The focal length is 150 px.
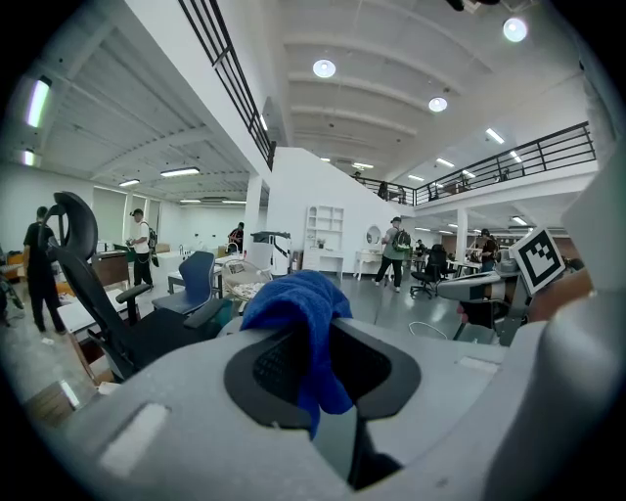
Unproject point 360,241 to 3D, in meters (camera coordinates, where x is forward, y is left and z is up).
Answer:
(3.962, -1.319, 0.160)

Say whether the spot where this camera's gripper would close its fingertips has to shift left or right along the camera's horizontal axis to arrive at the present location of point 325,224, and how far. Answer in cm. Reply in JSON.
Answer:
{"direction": "right", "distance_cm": 32.3}

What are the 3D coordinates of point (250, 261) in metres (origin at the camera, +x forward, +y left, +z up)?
(2.020, 0.887, -0.213)

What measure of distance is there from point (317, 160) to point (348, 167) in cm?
480.2

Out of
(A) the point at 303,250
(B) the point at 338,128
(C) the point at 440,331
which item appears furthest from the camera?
(B) the point at 338,128

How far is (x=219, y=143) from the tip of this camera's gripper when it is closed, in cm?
311.8

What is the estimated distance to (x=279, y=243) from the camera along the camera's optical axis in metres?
2.73

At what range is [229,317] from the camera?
49.73 inches

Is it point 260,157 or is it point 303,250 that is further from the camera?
point 303,250

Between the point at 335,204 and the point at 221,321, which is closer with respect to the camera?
the point at 221,321

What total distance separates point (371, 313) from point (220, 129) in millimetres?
3252

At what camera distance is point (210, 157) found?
2419mm

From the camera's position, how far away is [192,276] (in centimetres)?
108.9

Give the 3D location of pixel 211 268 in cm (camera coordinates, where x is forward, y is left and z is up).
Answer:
(108.7, 84.3, -18.1)

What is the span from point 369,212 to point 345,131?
433.9 centimetres

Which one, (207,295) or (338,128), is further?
(338,128)

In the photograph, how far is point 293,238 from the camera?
12.559 feet

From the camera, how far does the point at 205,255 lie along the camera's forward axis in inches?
46.27

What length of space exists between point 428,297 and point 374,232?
2.19 metres

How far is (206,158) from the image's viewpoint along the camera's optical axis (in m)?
2.43

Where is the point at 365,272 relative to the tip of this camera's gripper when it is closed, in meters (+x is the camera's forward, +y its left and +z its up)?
(3.902, -1.483, -0.672)

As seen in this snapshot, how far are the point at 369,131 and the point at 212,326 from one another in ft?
24.97

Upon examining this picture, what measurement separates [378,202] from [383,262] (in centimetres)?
180.3

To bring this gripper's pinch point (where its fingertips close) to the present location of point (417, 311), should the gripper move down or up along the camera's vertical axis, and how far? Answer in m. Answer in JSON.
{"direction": "down", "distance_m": 0.986}

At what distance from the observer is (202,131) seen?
1495 millimetres

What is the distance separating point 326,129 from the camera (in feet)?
17.91

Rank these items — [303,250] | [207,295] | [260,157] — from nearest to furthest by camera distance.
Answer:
[207,295] < [260,157] < [303,250]
